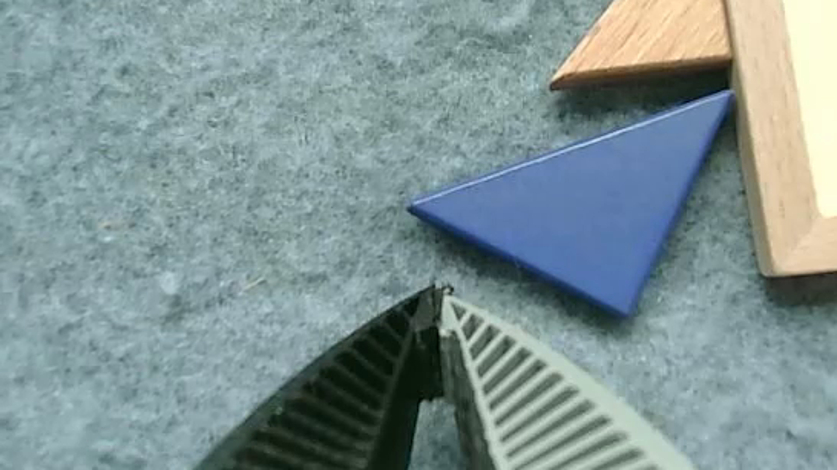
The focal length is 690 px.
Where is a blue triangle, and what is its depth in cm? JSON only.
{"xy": [594, 208], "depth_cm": 13.0}
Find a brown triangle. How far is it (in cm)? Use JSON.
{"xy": [663, 23], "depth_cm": 13.2}
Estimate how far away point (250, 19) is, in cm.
15.1
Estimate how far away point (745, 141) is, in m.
0.133
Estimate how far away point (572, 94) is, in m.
0.141
